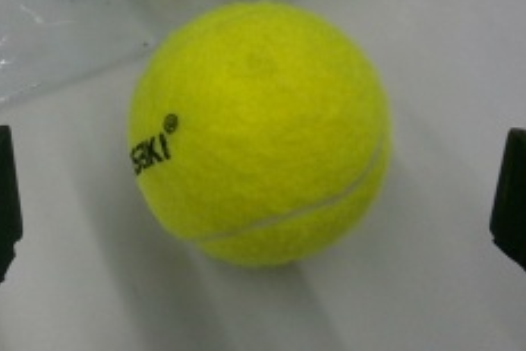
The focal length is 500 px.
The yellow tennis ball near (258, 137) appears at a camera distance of 0.097 meters.
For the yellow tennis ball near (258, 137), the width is 0.059 meters.
